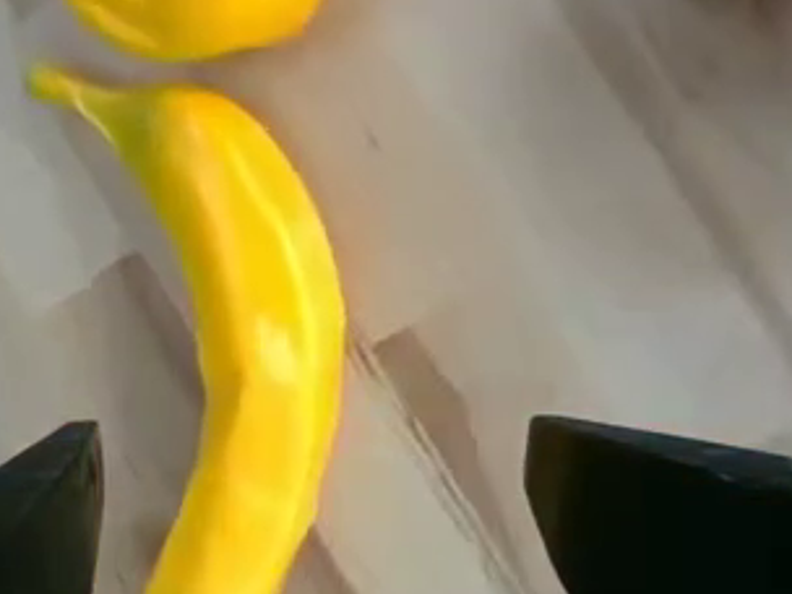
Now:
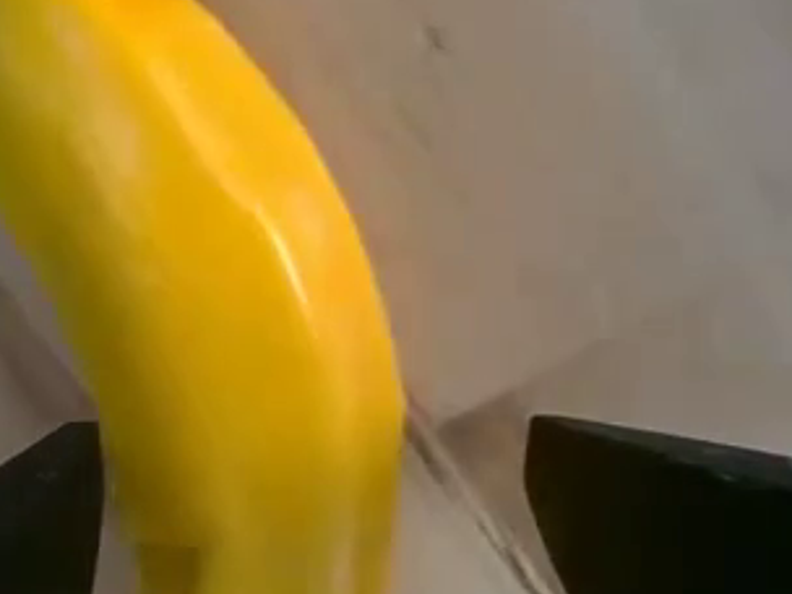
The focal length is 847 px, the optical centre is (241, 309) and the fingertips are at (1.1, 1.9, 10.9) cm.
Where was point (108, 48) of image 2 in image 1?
[213, 136]
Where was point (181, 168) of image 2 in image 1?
[247, 213]
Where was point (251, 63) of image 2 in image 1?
[280, 152]
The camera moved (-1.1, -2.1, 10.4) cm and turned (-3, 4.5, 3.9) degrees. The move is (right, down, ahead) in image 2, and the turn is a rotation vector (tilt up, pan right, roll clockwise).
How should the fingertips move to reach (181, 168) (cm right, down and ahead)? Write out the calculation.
In image 1: (247, 213)
Lens distortion: small
Without the rotation = (247, 213) rotated by (3, -4.5, -3.9) degrees = (172, 170)
Disparity in x = 172 − 181 = -9 px, too small to triangulate
Depth ≈ 9.2 cm
Right of the camera = (x − centre x) × depth ÷ focal length = (181 − 241) × 9.2 ÷ 847 = -0.7 cm
Down from the camera = (y − centre y) × depth ÷ focal length = (168 − 309) × 9.2 ÷ 847 = -1.5 cm
Offset = (right, down, depth) − fingertips = (-0.7, -1.5, 9.2) − (1.1, 1.9, 10.9) = (-1.8, -3.4, -1.7) cm
Between the fingers? no
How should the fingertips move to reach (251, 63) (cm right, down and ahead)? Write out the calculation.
In image 1: (280, 152)
Lens distortion: small
Without the rotation = (280, 152) rotated by (3, -4.5, -3.9) degrees = (201, 106)
Disparity in x = 201 − 251 = -50 px
Pixels from centre = 201 − 241 = -40 px
Depth = (focal length × move right − pixels from centre × move ahead) ÷ disparity = (847 × (-1.1) − (-40) × 10.4) ÷ (-50) = (-931.7 − (-416)) ÷ (-50) = -515.7 ÷ (-50) = 10.3 cm
Right of the camera = (x − centre x) × depth ÷ focal length = (251 − 241) × 10.3 ÷ 847 = 0.1 cm
Down from the camera = (y − centre y) × depth ÷ focal length = (63 − 309) × 10.3 ÷ 847 = -3.0 cm
Offset = (right, down, depth) − fingertips = (0.1, -3.0, 10.3) − (1.1, 1.9, 10.9) = (-1.0, -4.9, -0.6) cm
Between the fingers? no
